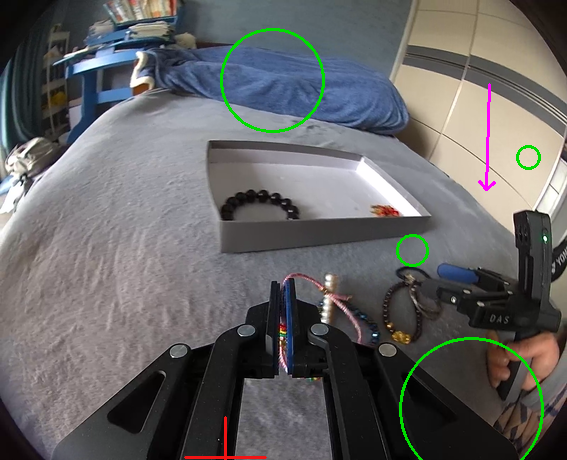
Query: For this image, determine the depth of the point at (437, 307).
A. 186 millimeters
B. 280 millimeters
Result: A
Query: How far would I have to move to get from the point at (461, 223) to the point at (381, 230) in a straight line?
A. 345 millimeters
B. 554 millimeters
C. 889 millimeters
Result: A
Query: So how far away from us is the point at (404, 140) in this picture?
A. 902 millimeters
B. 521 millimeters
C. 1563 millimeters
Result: C
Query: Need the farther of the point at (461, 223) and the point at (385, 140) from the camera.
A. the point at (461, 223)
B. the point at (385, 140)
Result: B
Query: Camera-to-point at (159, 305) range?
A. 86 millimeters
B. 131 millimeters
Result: B
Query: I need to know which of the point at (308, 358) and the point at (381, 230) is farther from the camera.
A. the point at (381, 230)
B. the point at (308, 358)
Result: A
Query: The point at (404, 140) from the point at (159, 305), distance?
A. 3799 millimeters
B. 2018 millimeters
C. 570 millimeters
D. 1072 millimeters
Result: B
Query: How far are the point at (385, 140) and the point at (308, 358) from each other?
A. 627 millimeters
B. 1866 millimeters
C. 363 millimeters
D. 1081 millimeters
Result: D
